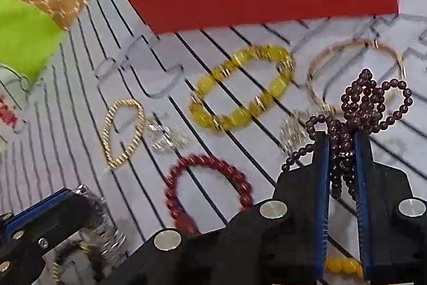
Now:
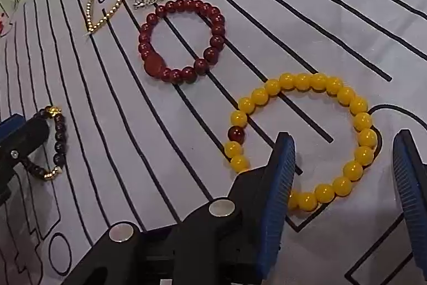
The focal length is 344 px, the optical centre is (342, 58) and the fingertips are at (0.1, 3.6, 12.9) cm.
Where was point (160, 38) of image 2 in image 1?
[186, 194]
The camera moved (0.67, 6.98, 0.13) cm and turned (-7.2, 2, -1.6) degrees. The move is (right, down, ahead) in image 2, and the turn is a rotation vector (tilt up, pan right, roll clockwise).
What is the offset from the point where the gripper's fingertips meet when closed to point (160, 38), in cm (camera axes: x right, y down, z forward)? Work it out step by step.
Match in image 1: (186, 194)
Lens distortion: too large to triangulate
Depth by eye ≈ 18.9 cm
Right of the camera ≈ -11.2 cm
Down from the camera ≈ -1.2 cm
Offset = (right, down, depth) - fingertips = (-11.2, -1.2, 18.9) - (0.1, 3.6, 12.9) = (-11.3, -4.8, 6.0) cm
Would the fingertips close on that exact spot? no
